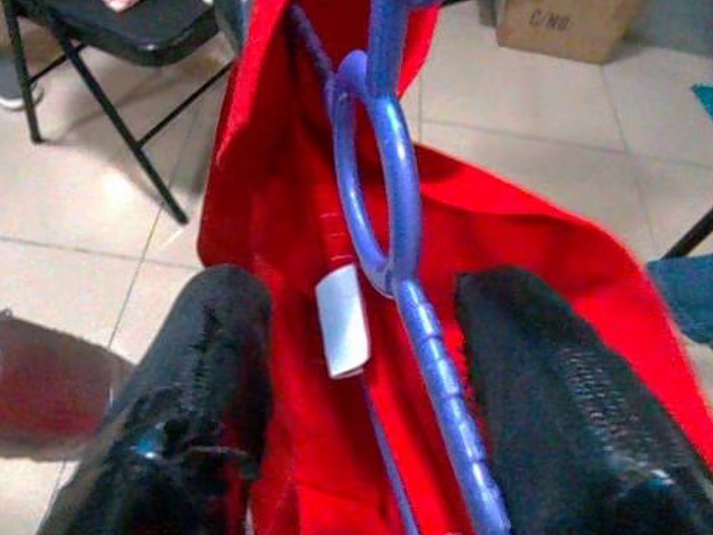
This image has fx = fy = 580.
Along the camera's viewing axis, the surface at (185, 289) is 87 mm out.
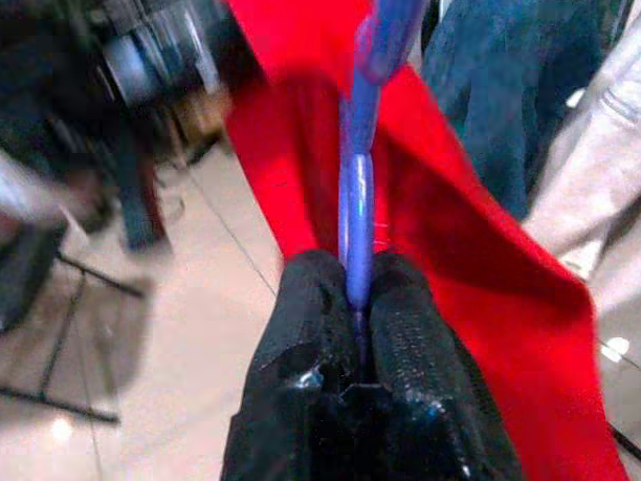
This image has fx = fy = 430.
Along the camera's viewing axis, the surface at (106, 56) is 149 mm out.
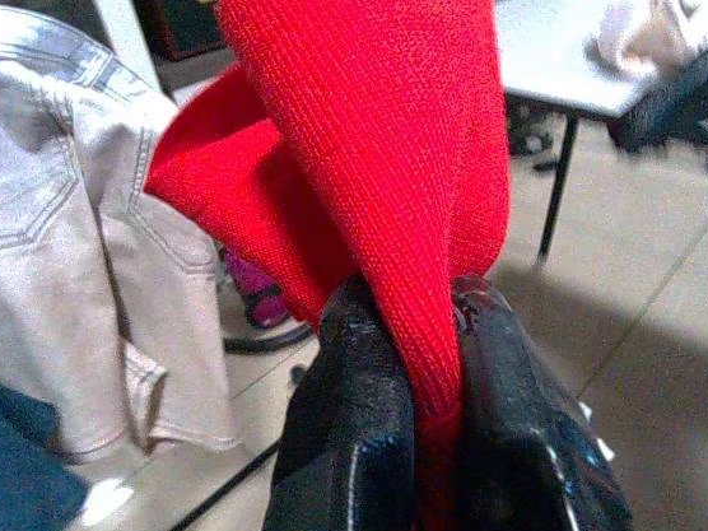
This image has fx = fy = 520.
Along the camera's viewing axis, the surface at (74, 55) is 438 mm out.
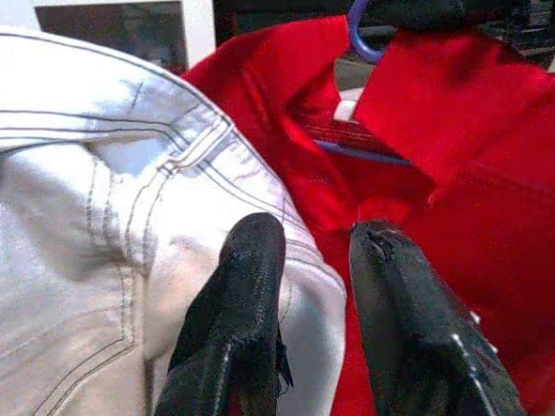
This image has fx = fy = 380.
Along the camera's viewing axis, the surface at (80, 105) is 126 mm out.
